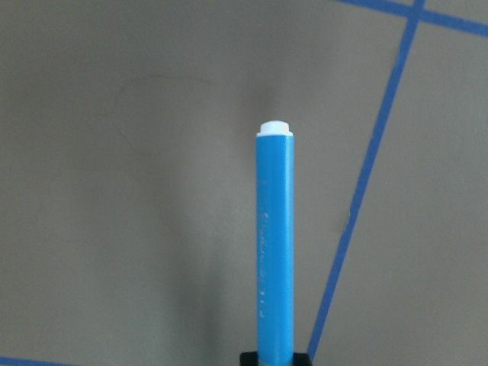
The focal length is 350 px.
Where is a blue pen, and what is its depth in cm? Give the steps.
Location: (275, 137)
Opposite edges: (257, 243), (293, 243)
Apparent span = 293 - 257 = 36 px
True span ≈ 1.7 cm
Depth = focal length * true span / apparent span = 350 * 1.7 / 36 = 16.5 cm
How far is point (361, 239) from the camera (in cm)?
33.8
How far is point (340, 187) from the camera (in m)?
0.324
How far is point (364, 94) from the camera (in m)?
0.304
